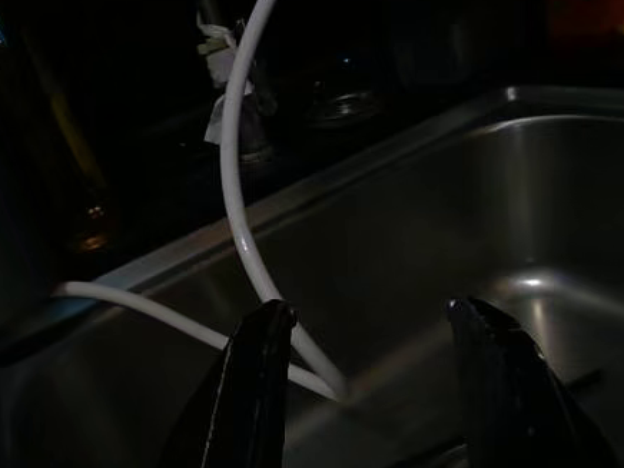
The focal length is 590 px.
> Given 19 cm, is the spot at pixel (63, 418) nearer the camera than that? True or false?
false
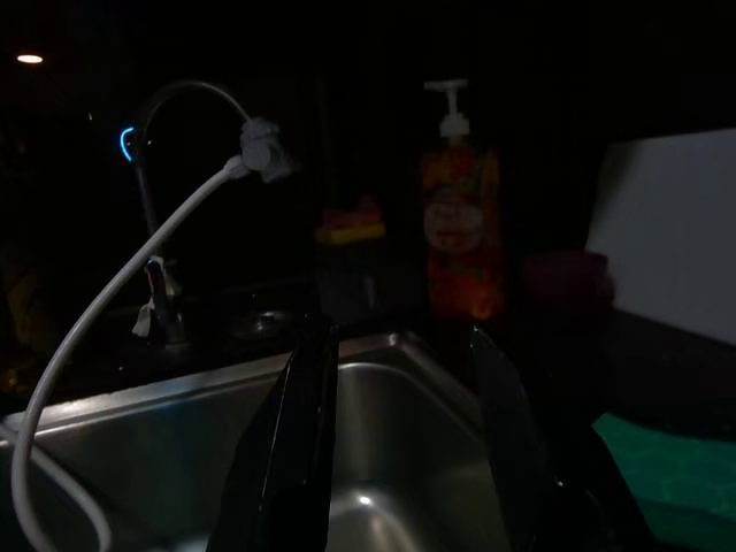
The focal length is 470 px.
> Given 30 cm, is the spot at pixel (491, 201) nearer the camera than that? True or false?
false
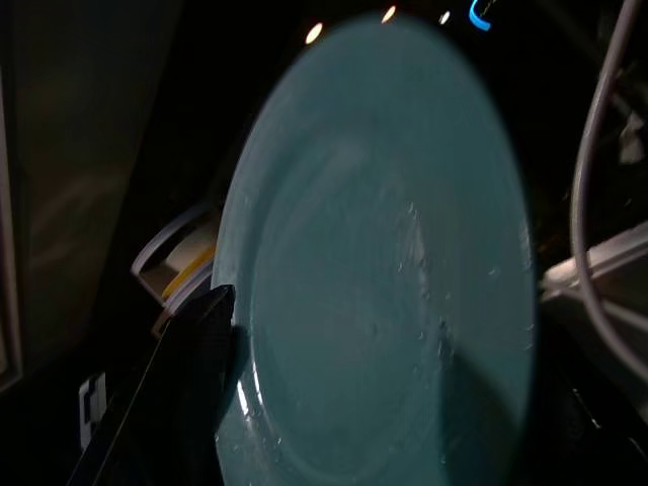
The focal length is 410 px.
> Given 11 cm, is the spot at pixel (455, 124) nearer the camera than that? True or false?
true
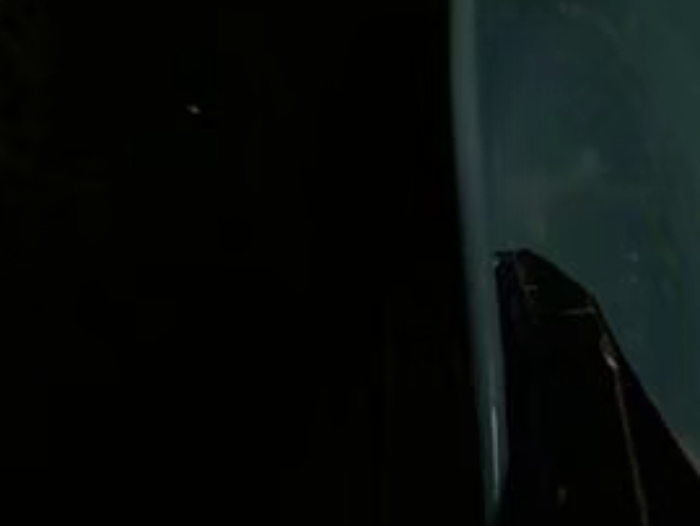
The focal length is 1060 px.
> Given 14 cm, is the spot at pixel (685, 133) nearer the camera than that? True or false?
false
